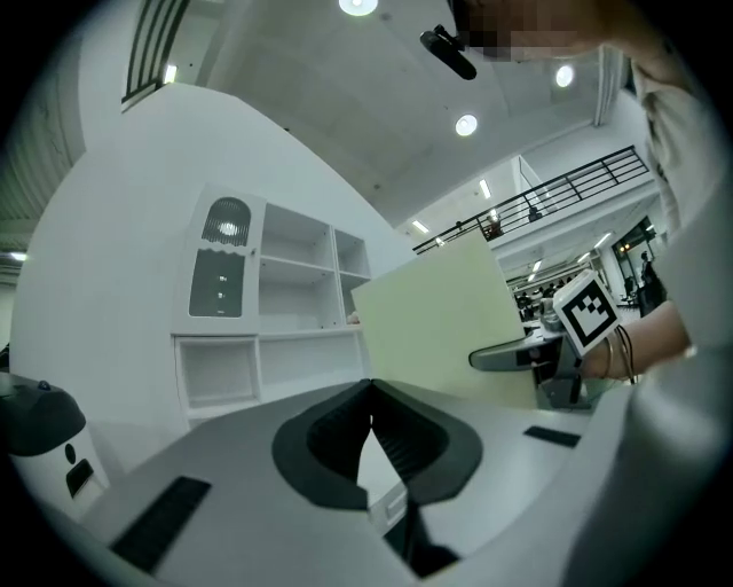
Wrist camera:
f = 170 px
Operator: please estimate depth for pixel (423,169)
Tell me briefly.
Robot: Looks like 4.26 m.
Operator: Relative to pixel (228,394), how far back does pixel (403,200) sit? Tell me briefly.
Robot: Around 4.64 m deeper.
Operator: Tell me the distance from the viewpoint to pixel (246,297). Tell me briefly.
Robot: I'd say 0.55 m.
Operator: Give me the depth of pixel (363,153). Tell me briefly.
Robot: 3.74 m from the camera.
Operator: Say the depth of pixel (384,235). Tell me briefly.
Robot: About 1.97 m from the camera.
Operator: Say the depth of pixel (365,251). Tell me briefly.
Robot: That's 1.16 m.
